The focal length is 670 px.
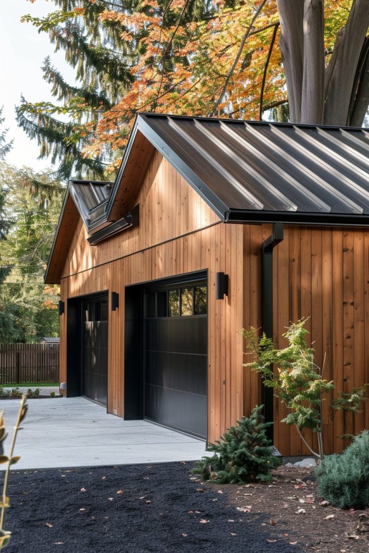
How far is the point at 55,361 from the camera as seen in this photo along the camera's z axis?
26.0 meters

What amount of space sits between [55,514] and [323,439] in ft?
12.2

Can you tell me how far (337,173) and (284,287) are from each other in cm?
205

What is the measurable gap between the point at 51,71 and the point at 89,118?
2.88 meters

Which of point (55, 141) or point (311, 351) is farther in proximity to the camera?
point (55, 141)

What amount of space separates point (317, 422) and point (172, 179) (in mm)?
4889

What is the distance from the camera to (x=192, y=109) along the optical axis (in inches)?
826

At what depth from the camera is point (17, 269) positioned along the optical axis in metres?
41.1

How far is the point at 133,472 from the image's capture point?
7.68 meters

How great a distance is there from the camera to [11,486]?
6898 mm

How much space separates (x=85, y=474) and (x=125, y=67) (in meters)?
23.4

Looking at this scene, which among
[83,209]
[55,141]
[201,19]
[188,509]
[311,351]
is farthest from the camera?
[55,141]

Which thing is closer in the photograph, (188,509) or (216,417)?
(188,509)

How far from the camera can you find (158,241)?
1145 centimetres

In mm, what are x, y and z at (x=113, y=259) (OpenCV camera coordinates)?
(-1522, -366, 14500)

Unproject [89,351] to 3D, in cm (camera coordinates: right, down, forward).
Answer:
(-251, 200, 1792)

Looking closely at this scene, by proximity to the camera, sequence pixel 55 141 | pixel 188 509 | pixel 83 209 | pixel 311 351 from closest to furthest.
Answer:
pixel 188 509
pixel 311 351
pixel 83 209
pixel 55 141

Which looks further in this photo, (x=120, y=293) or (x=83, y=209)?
(x=83, y=209)

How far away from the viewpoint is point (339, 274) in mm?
8492

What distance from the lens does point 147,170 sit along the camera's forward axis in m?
12.0

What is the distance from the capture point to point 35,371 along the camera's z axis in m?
25.7

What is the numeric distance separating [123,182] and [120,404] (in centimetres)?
455

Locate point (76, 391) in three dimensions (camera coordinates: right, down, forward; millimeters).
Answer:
(-3072, 3264, 19172)
